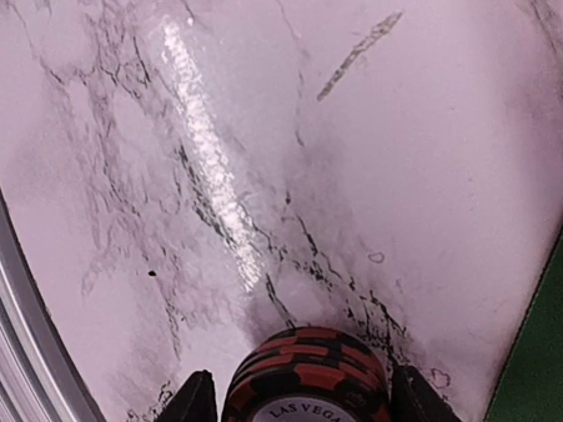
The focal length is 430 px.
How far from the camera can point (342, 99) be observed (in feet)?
0.32

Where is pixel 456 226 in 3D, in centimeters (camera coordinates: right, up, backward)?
(4.2, -0.4, -9.8)

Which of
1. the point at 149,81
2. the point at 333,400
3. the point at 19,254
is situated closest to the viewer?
the point at 333,400

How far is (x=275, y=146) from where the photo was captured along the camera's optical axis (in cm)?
10.3

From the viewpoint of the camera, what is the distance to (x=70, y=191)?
11.8cm

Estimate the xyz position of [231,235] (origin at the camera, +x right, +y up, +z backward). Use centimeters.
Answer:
(-1.3, -0.6, -11.0)

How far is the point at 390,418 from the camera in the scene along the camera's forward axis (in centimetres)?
8.8

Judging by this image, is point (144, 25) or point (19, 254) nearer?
point (144, 25)

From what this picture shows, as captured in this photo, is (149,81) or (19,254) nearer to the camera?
(149,81)

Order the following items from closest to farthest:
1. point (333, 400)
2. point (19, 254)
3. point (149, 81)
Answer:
1. point (333, 400)
2. point (149, 81)
3. point (19, 254)

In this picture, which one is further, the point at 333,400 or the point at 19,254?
the point at 19,254

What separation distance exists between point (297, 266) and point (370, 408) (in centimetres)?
4.0

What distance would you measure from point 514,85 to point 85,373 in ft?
0.52

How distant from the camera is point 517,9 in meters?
0.08

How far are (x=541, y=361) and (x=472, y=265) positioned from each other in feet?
0.12

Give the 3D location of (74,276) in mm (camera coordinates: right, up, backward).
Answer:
(-65, -22, -124)

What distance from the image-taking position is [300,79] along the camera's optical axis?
0.10 metres

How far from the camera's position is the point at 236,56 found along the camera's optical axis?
0.328 feet

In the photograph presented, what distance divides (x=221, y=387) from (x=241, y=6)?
0.11 m

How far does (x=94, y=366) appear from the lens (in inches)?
5.17

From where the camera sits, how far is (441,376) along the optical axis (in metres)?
0.11

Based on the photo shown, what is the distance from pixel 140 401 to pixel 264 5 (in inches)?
4.97

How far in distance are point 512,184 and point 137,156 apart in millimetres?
96
